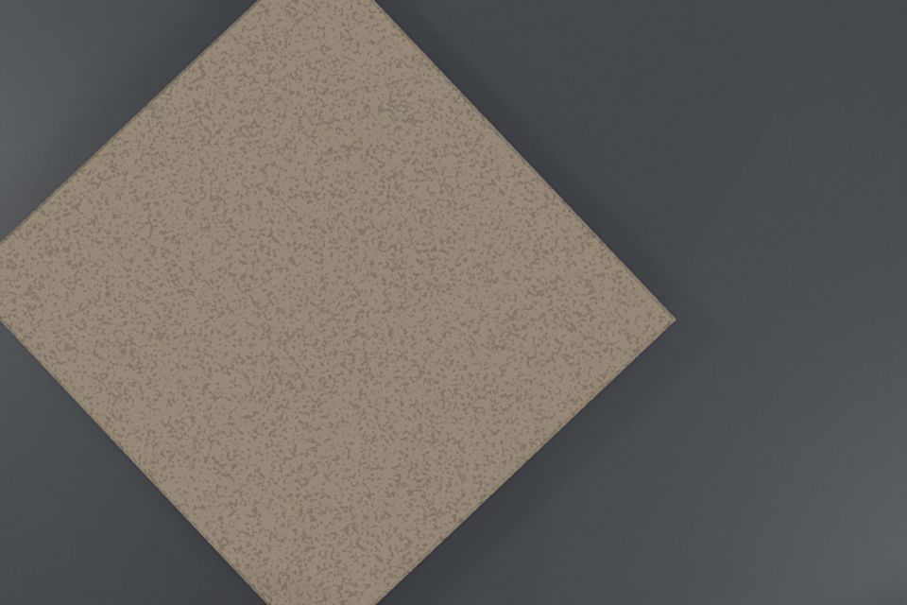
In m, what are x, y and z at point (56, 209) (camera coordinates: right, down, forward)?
(-0.087, -0.020, 0.317)

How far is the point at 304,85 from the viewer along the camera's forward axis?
1.040 ft

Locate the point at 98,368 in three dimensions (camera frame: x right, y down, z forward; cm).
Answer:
(-7.8, 1.4, 31.6)

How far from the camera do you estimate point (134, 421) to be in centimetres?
31.6

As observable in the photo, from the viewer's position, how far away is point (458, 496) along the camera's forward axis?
1.035 feet

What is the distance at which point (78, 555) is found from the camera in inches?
13.29

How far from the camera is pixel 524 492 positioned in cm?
33.8

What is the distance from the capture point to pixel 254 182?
0.317 m

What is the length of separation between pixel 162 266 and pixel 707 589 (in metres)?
0.146

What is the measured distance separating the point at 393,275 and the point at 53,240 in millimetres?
75

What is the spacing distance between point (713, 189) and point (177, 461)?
13.8 cm

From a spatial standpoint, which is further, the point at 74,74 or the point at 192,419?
the point at 74,74

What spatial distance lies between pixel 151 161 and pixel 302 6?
0.156 feet

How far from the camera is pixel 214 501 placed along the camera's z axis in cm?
31.6

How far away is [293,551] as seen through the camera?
0.315 m

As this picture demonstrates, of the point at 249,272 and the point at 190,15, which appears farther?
the point at 190,15

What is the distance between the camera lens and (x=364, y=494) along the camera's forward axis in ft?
1.035

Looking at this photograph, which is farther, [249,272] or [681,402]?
[681,402]

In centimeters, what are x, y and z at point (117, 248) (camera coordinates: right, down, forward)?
(-7.4, -1.2, 31.6)

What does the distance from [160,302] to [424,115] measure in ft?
0.233

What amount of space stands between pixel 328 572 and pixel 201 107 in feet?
0.347
